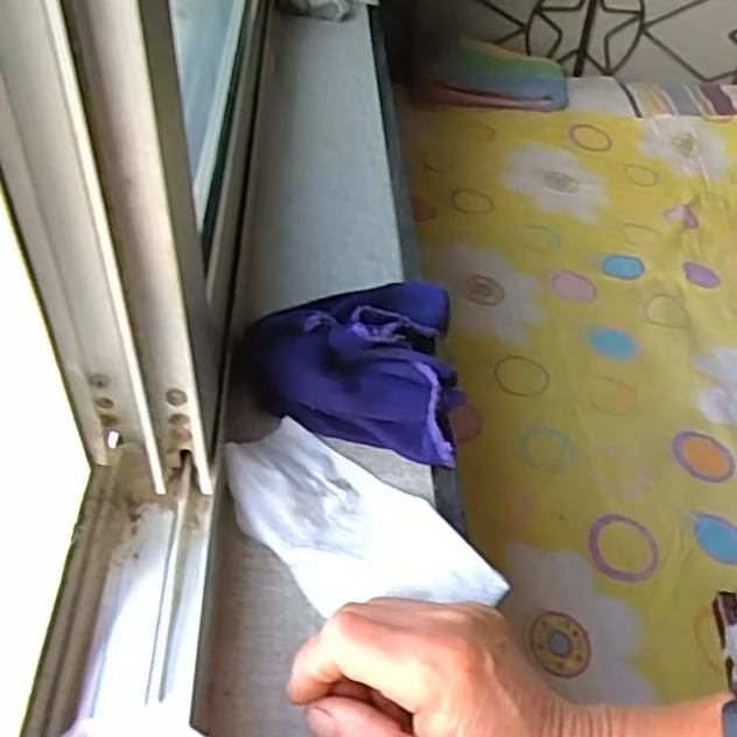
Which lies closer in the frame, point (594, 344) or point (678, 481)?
point (678, 481)

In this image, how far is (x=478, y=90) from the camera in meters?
1.548

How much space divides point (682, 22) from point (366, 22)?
111.6 cm

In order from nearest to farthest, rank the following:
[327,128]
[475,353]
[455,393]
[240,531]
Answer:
1. [240,531]
2. [455,393]
3. [327,128]
4. [475,353]

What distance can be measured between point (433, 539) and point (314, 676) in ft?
0.333

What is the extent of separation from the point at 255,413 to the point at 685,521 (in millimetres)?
590

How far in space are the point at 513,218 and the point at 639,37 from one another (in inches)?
27.76

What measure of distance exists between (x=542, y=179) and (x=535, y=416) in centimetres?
58.3

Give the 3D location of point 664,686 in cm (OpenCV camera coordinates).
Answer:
(26.6, 28.6, 71.1)

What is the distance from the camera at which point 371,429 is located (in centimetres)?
42.5

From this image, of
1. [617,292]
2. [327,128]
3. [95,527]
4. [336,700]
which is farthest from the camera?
[617,292]

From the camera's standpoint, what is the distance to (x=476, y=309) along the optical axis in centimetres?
109.3

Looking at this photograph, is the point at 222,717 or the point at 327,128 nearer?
the point at 222,717

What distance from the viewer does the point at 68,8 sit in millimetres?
219

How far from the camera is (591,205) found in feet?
4.371

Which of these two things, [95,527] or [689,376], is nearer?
[95,527]

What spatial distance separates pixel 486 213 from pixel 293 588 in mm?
993

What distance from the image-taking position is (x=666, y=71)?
1.712 meters

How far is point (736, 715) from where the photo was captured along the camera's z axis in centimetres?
27.5

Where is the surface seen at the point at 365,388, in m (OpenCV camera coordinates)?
(-0.002, 0.011, 0.417)

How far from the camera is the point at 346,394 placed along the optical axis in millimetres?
406

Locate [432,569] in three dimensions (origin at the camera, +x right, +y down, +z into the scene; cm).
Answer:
(2.9, 9.1, 35.7)

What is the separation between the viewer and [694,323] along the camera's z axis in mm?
1111
